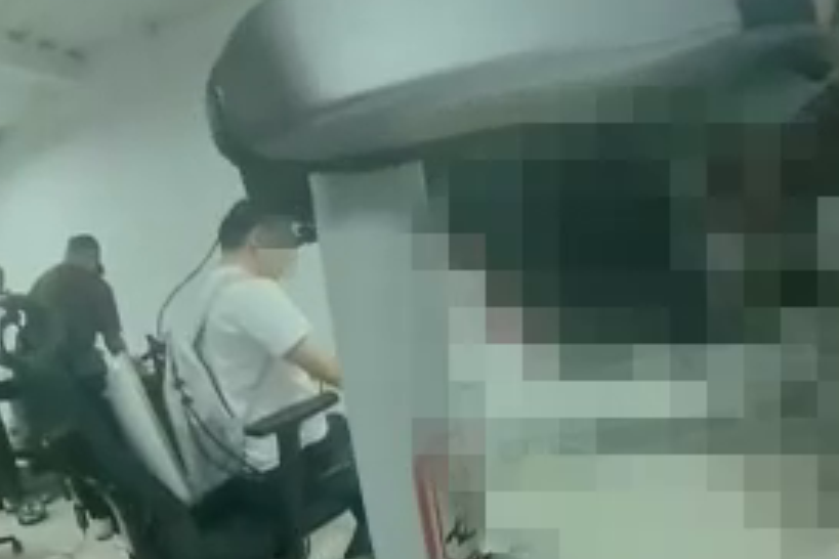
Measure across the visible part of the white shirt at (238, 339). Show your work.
Real size ~ 52.4 cm
Edge pixels: (228, 268), (257, 469)
Apparent size = sqrt((257 - 228)**2 + (469 - 268)**2) = 203 px
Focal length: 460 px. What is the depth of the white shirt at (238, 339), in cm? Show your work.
Depth = focal length * real size / apparent size = 460 * 52.4 / 203 = 118.7 cm
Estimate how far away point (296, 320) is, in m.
1.13
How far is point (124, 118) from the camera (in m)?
2.53
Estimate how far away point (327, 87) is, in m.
0.07
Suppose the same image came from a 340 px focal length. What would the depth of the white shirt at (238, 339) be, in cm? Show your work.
Depth = focal length * real size / apparent size = 340 * 52.4 / 203 = 87.8 cm
